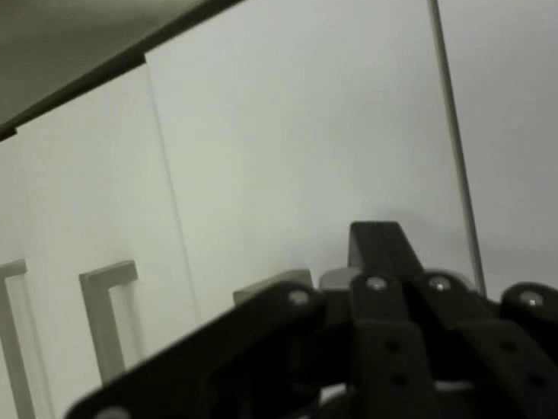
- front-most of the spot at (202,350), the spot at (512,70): the spot at (202,350)
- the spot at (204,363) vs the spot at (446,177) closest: the spot at (204,363)
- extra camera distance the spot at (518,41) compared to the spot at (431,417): 8.4 cm
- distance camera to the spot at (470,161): 18.1 cm
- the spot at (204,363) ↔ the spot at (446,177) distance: 11.7 cm
